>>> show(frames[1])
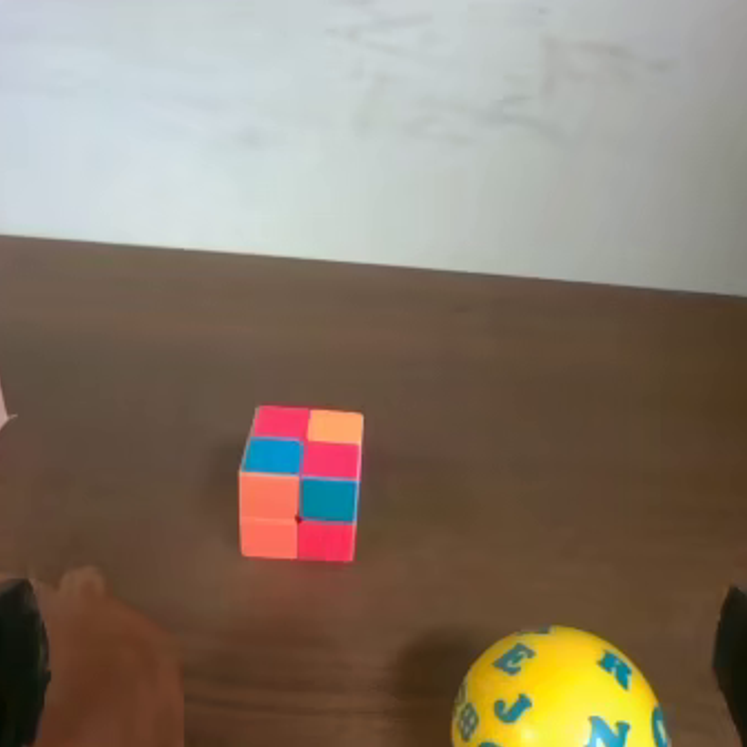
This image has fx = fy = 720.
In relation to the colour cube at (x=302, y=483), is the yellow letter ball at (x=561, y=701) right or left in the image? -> Right.
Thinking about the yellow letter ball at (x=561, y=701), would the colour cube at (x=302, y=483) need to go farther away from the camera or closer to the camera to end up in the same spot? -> Closer.
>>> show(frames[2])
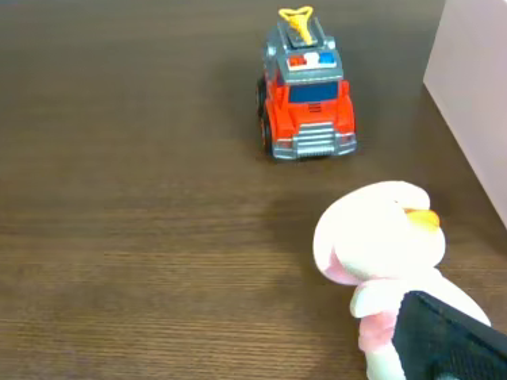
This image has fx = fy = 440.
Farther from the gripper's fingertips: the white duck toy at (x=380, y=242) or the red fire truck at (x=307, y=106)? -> The red fire truck.
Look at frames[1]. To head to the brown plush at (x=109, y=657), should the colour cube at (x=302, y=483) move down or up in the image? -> Down.
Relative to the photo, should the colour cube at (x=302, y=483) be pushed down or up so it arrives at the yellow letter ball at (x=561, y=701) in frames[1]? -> Down.
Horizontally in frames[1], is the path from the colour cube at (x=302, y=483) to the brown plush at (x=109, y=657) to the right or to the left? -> Left.
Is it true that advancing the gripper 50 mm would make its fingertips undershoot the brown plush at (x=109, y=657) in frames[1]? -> Yep.
